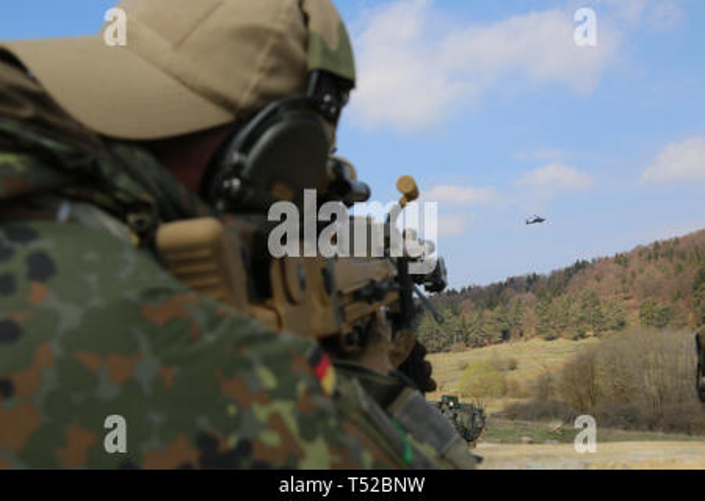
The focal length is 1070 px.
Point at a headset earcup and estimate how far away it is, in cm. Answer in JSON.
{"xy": [289, 155], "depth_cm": 121.3}
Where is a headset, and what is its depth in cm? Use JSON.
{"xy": [278, 149], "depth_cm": 118.8}
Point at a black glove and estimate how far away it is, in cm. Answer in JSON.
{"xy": [419, 370], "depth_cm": 197.7}
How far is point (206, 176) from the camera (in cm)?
117.3
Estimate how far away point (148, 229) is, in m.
1.020
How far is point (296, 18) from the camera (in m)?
1.218
